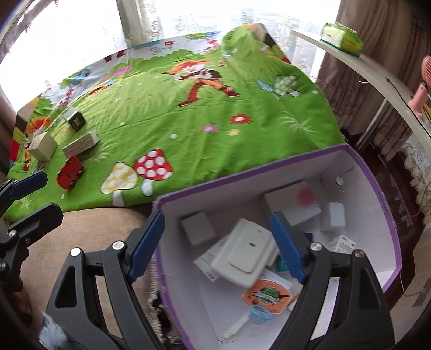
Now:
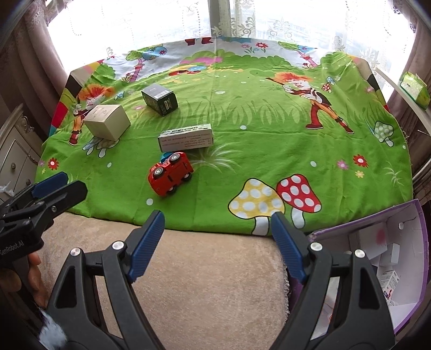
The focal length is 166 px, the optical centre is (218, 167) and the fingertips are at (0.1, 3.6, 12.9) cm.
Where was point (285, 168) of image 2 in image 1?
[144, 147]
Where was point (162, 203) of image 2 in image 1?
[68, 195]
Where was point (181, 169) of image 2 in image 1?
[74, 167]
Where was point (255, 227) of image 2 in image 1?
[112, 199]
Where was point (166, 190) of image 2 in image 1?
[68, 185]
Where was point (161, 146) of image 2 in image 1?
[66, 155]
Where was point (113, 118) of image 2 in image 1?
[43, 143]
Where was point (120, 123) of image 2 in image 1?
[49, 146]
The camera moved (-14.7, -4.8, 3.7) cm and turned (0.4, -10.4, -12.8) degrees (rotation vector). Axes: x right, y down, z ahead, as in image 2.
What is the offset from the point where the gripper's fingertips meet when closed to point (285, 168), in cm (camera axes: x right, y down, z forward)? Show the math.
Same point in image 1: (144, 147)
Lens distortion: too large to triangulate
Estimated depth ≈ 20.9 cm
Right of the camera ≈ 9.0 cm
Down from the camera ≈ 0.2 cm
Offset = (right, down, depth) − fingertips = (9.0, 0.2, 20.9) − (0.1, 3.6, 12.9) = (8.9, -3.4, 8.0) cm
Would closing now pinch that exact spot? no
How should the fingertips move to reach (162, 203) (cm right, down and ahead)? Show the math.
Same point in image 1: (68, 195)
Lens distortion: too large to triangulate
Estimated depth ≈ 19.3 cm
Right of the camera ≈ -6.8 cm
Down from the camera ≈ 4.4 cm
Offset = (right, down, depth) − fingertips = (-6.8, 4.4, 19.3) − (0.1, 3.6, 12.9) = (-6.9, 0.8, 6.4) cm
Would closing now pinch that exact spot? no
